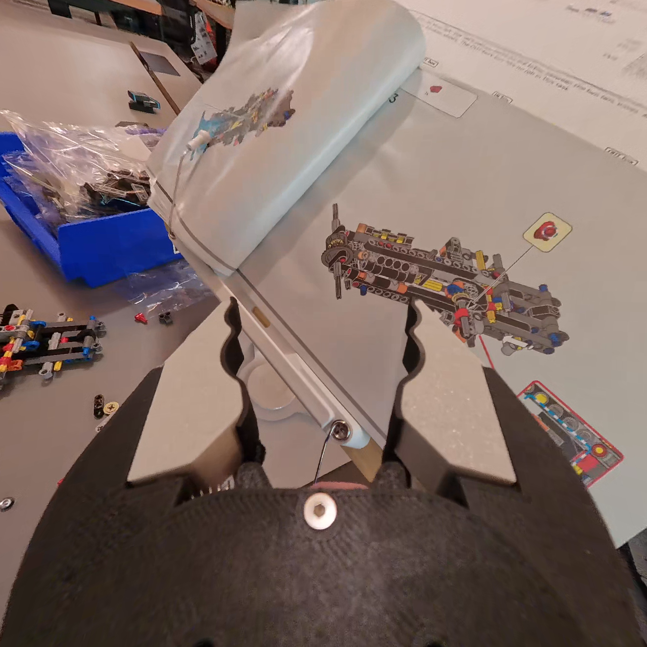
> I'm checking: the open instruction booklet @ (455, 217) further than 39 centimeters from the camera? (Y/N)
N
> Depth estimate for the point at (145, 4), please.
120.0 centimeters
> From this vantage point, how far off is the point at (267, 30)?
23.8 centimeters
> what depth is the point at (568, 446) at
13.0 centimeters
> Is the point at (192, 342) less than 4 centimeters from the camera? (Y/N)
N
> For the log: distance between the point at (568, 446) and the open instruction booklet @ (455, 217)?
13.0 centimeters
